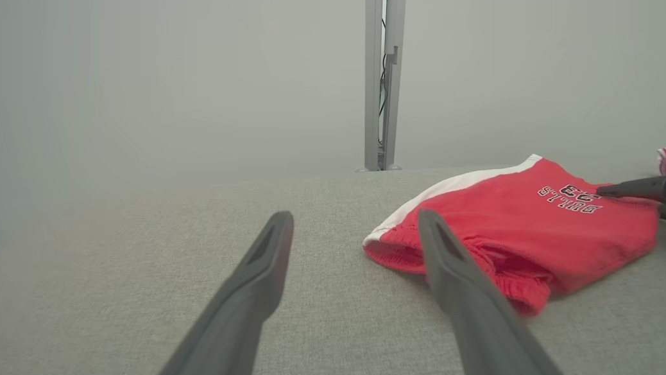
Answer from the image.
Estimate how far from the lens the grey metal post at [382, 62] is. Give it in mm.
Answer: 647 millimetres from the camera.
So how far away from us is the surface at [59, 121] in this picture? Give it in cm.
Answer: Its depth is about 66.1 centimetres.
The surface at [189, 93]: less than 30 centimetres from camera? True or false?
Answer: False.
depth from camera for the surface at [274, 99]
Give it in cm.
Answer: I'd say 66.6 centimetres.
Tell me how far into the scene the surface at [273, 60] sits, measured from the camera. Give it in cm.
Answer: Its depth is about 63.0 centimetres.
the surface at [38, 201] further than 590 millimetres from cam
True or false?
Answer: True.
